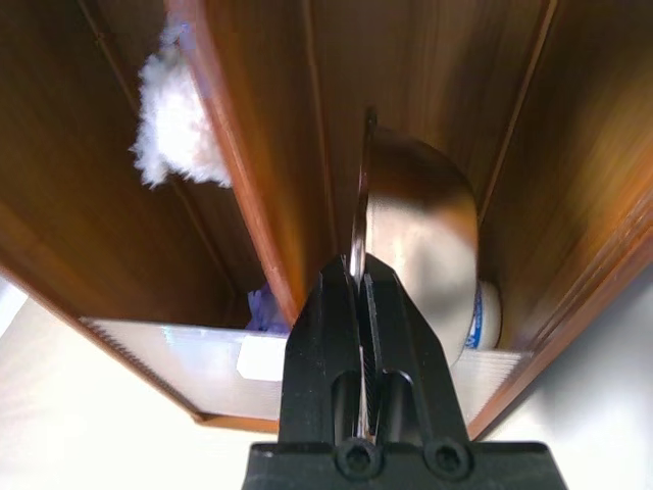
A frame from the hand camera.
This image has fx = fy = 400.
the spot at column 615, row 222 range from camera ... 17.9 cm
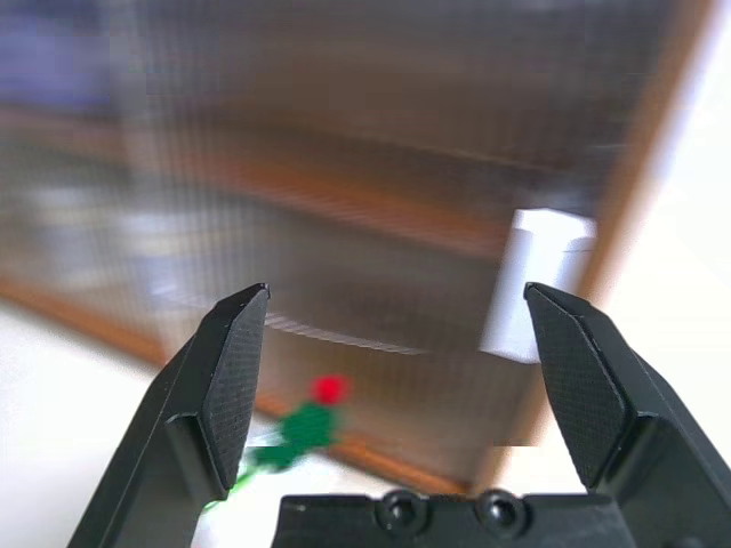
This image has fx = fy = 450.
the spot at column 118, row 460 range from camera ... 6.3 cm
